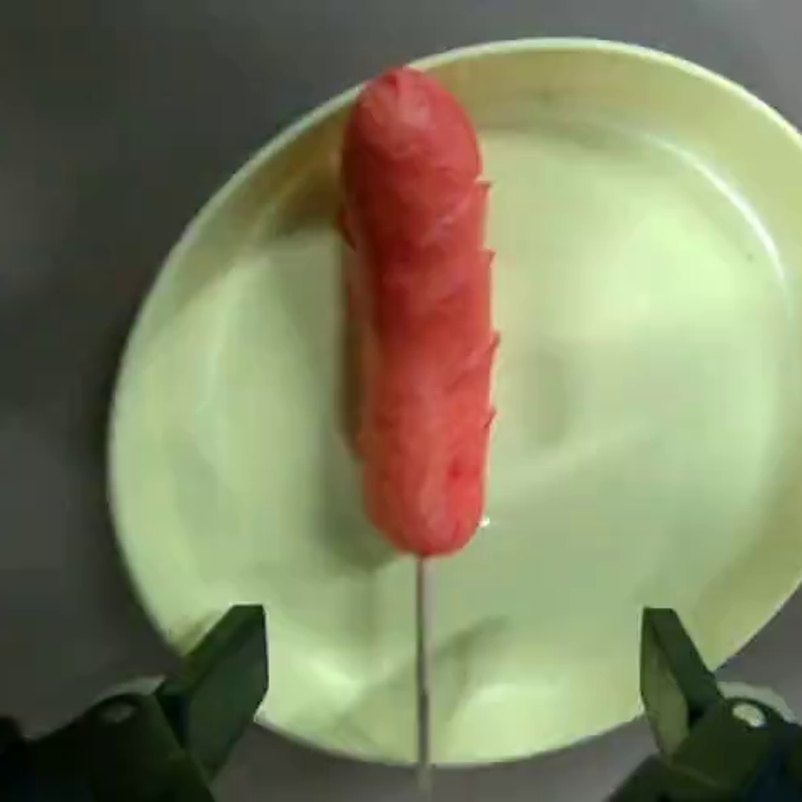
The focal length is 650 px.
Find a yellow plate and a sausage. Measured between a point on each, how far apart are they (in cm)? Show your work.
Yellow plate: pixel (657, 418), depth ≈ 17.5 cm
Sausage: pixel (418, 318), depth ≈ 12.8 cm
Gap across the image ≈ 6.2 cm
Depth gap = 17.5 - 12.8 = 4.7 cm
Total distance = sqrt(gap across the image^2 + depth gap^2) = sqrt(6.2^2 + 4.7^2) = 7.8 cm
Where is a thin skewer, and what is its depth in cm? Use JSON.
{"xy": [425, 667], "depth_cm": 17.9}
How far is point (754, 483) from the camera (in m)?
0.189
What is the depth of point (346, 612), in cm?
17.2
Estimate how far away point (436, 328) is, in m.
0.129
